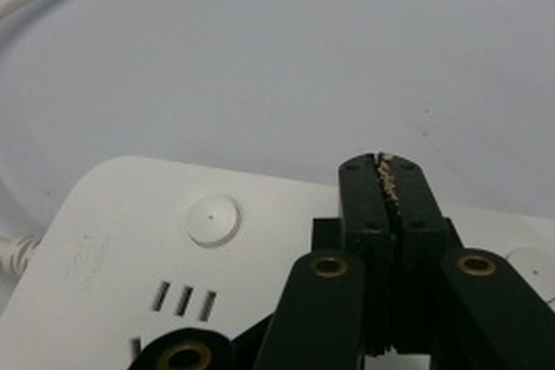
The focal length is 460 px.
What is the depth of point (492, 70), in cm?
18.7
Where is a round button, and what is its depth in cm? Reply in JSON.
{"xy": [213, 215], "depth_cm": 12.4}
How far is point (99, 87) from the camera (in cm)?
19.6
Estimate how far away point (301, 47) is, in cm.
20.1
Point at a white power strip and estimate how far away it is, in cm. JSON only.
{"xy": [175, 240], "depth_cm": 12.2}
